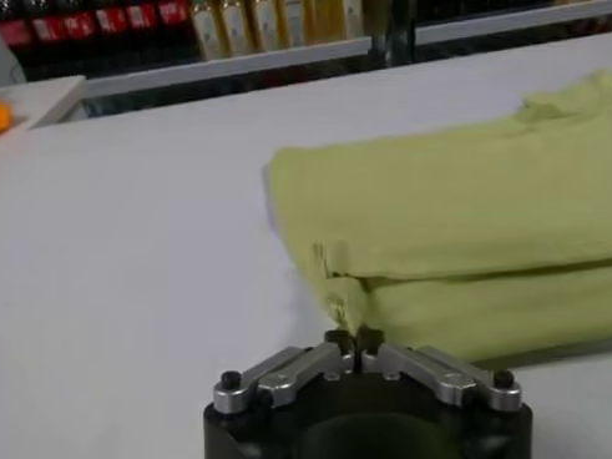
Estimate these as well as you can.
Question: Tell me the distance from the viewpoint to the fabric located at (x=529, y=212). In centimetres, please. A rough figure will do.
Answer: About 29 centimetres.

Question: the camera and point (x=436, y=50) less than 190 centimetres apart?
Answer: Yes.

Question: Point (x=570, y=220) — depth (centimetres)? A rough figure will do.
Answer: About 28 centimetres.

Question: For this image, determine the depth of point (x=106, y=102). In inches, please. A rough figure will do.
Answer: About 48 inches.

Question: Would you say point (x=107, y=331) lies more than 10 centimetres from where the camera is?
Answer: Yes.

